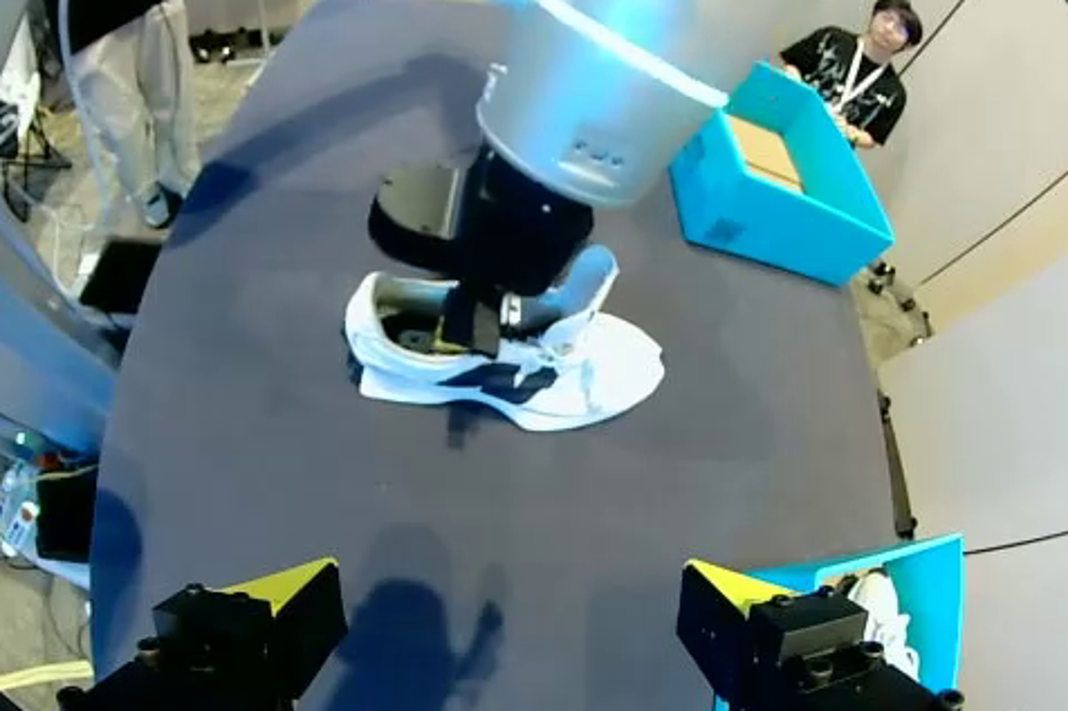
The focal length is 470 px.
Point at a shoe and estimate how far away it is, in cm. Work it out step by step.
Location: (575, 366)
Edge pixels: (361, 365), (640, 331)
Span in pixels = sqrt((640 - 361)^2 + (365 - 331)^2) = 281 px
Physical span ≈ 25.2 cm
Depth = focal length * physical span / span in pixels = 470 * 25.2 / 281 = 42.1 cm
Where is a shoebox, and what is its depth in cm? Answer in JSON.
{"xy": [820, 225], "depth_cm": 48.7}
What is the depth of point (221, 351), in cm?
40.7
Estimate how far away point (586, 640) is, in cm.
38.9
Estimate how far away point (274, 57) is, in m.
0.562
